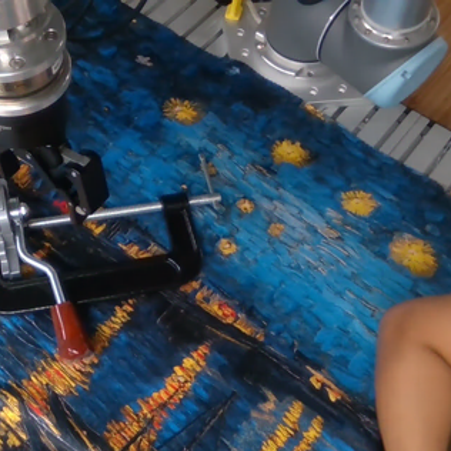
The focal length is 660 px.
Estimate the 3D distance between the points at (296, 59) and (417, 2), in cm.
23.7
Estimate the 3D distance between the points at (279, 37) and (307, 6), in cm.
7.7
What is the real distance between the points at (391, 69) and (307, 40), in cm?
13.5
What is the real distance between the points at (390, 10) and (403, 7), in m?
0.01
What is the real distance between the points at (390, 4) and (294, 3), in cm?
16.4
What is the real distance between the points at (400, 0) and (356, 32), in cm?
8.1
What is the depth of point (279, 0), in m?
0.93
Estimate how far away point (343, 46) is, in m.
0.89
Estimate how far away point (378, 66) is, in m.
0.86
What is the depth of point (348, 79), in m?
0.91
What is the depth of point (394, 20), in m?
0.80
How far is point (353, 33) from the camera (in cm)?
85.1
